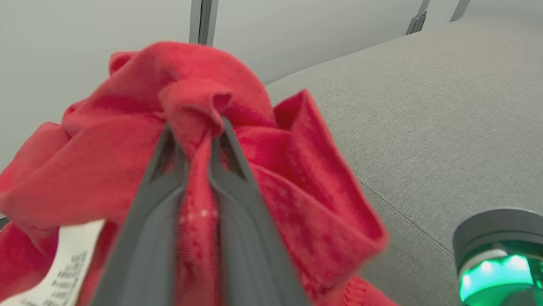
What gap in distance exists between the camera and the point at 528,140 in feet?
1.743

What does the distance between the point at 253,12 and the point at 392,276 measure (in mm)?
590

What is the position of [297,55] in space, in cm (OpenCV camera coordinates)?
(7.4, -27.3, 100.7)

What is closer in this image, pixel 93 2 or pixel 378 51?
pixel 93 2

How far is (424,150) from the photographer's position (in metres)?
0.487

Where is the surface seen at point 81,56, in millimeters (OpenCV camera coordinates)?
(-312, -157, 536)

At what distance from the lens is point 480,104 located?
0.583m

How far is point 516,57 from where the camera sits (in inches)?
30.20

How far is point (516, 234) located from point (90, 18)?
0.568m

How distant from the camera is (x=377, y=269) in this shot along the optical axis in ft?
1.480

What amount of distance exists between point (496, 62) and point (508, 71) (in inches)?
1.40

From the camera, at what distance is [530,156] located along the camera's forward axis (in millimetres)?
505

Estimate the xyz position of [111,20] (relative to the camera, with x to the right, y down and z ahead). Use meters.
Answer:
(-0.263, -0.218, 0.537)

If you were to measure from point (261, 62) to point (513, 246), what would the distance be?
2.654 ft

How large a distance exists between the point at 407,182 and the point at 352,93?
172mm

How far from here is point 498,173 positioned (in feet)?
1.551

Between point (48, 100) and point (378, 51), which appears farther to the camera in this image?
point (378, 51)

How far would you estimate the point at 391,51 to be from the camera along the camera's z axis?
0.725 metres

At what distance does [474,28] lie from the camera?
90.8 cm

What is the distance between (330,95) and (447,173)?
189 millimetres
